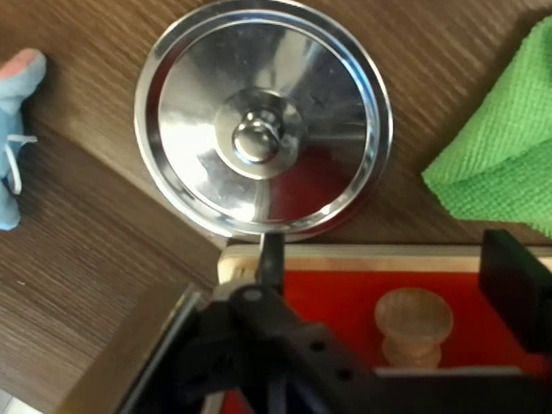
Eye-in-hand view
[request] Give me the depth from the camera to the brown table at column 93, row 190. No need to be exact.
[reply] 22 cm
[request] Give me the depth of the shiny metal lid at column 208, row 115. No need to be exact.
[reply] 20 cm
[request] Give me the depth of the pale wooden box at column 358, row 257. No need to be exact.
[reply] 20 cm
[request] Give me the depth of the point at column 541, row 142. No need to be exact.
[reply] 18 cm
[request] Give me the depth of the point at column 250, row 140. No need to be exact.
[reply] 19 cm
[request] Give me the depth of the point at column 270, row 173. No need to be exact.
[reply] 20 cm
